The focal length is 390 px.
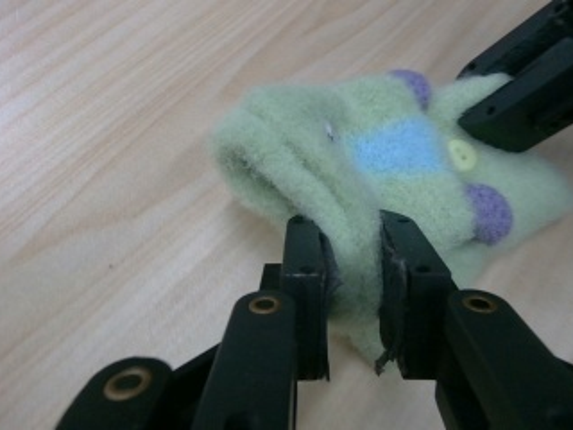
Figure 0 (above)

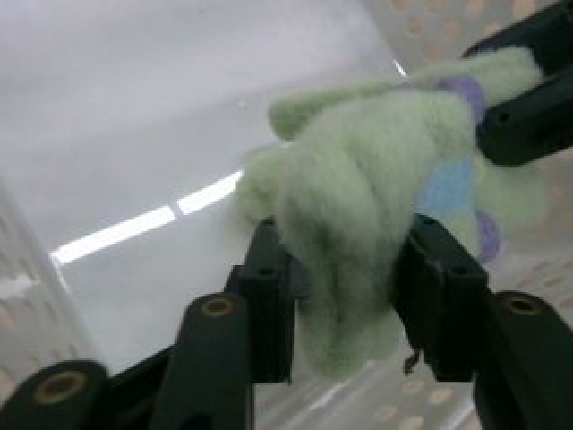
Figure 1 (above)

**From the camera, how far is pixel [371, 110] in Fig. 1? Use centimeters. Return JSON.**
{"answer_cm": 8.8}

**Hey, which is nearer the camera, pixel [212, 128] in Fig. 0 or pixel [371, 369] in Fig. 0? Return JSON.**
{"answer": "pixel [371, 369] in Fig. 0"}

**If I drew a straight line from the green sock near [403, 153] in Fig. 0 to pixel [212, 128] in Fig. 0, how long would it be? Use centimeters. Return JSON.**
{"answer_cm": 7.5}

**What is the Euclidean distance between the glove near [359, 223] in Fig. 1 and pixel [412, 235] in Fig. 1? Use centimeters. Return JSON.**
{"answer_cm": 1.6}

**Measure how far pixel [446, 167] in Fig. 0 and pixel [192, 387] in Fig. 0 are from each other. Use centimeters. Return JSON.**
{"answer_cm": 7.9}

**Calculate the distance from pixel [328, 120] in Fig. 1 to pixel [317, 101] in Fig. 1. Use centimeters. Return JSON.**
{"answer_cm": 5.3}

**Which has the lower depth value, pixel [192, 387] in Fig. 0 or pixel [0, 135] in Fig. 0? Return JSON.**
{"answer": "pixel [192, 387] in Fig. 0"}

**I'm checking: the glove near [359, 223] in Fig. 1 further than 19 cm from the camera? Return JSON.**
{"answer": false}

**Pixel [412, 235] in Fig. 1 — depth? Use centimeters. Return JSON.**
{"answer_cm": 8.7}

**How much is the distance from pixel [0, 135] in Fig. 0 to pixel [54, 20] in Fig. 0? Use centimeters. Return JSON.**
{"answer_cm": 5.6}

